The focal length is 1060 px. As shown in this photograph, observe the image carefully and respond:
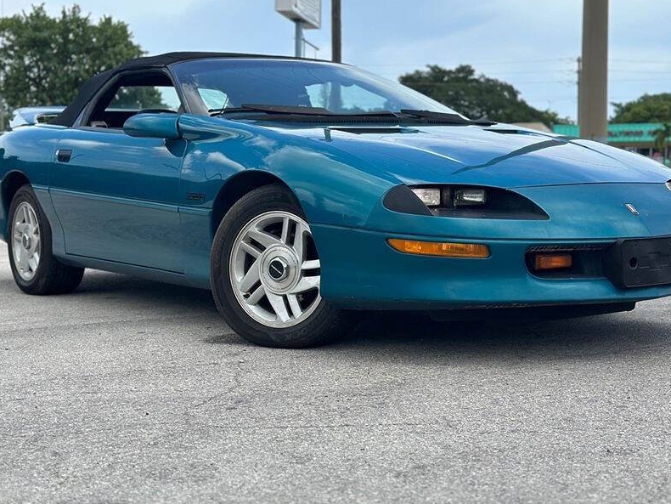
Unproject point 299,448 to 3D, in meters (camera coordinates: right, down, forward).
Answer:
(-0.10, 0.52, 2.79)

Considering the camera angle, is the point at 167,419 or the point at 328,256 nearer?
the point at 167,419

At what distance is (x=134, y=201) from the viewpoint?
4.93 m

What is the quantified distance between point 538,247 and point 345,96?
187cm

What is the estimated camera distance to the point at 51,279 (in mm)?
5921

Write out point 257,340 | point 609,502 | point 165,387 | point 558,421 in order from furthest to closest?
point 257,340 > point 165,387 > point 558,421 > point 609,502

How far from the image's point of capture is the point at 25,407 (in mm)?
3321

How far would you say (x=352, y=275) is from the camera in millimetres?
3898

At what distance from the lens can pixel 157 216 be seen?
4.79 m

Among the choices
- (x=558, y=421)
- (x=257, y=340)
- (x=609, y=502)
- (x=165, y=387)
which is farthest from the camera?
(x=257, y=340)

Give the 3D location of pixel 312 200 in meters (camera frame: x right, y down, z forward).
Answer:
(-0.09, -0.20, 3.98)

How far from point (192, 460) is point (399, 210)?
139 centimetres

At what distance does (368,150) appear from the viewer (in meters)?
3.99

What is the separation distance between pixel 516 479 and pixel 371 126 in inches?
94.4

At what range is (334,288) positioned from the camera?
3945 millimetres

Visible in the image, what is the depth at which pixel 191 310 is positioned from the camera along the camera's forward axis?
5357 mm

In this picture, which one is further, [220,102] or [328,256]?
[220,102]

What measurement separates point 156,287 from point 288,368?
266 cm

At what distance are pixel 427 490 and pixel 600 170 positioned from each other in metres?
2.10

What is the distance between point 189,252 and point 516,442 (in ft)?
7.22

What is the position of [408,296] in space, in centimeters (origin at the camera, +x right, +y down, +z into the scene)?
(26, 16, 380)

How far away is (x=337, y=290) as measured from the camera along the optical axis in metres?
3.94

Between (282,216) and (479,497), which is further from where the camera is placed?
(282,216)
